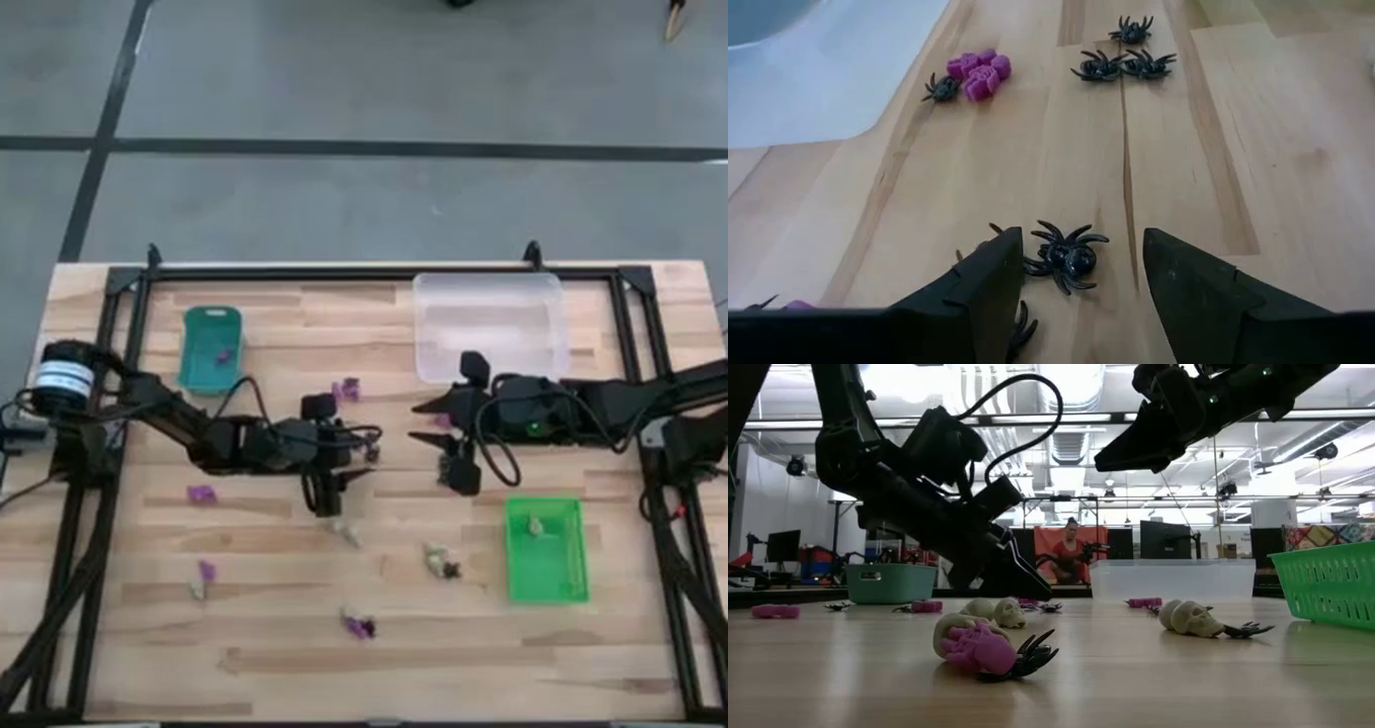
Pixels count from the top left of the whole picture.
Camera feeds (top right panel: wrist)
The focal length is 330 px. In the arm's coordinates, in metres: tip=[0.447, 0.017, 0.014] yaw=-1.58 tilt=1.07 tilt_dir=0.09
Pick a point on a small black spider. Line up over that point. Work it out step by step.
Small black spider: pixel (1067, 257)
Spot straight below the gripper: (1089, 264)
Error right in the picture ≈ -0.008 m
Error up in the picture ≈ 0.003 m
Picture right, in the arm's axes = (cos(yaw), sin(yaw)) = (cos(-1.58), sin(-1.58)) = (-0.009, -1.000)
Picture up, in the arm's axes = (-sin(yaw), cos(yaw)) = (1.000, -0.009)
Move = error right × picture right + error up × picture up = -0.008 × (-0.009, -1.000) + 0.003 × (1.000, -0.009) = (0.003, 0.008) m
Goal = tip + move = (0.447, 0.017) + (0.003, 0.008) = (0.450, 0.025) m
Length of the move = √(0.003² + 0.008²) = 0.009 m
Lined up already (within 0.02 m)? 0.009 < 0.02, so yes
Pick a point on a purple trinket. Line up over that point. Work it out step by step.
Purple trinket: pixel (981, 74)
Spot straight below the gripper: (1089, 264)
Error right in the picture ≈ -0.056 m
Error up in the picture ≈ 0.124 m
Picture right, in the arm's axes = (cos(yaw), sin(yaw)) = (cos(-1.58), sin(-1.58)) = (-0.009, -1.000)
Picture up, in the arm's axes = (-sin(yaw), cos(yaw)) = (1.000, -0.009)
Move = error right × picture right + error up × picture up = -0.056 × (-0.009, -1.000) + 0.124 × (1.000, -0.009) = (0.125, 0.055) m
Goal = tip + move = (0.447, 0.017) + (0.125, 0.055) = (0.572, 0.072) m
Length of the move = √(0.125² + 0.055²) = 0.137 m
Lined up already (within 0.02 m)? 0.137 ≥ 0.02, so no
